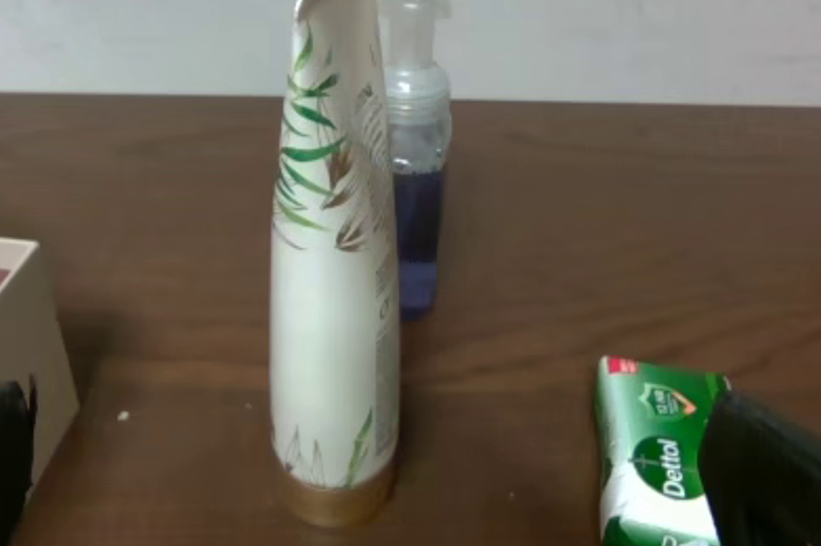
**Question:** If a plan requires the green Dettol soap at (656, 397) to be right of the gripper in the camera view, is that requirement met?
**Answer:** Yes.

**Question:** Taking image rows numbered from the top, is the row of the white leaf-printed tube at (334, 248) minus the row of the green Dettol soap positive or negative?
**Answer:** Negative.

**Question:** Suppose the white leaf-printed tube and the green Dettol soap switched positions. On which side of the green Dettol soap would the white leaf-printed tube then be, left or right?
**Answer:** Right.

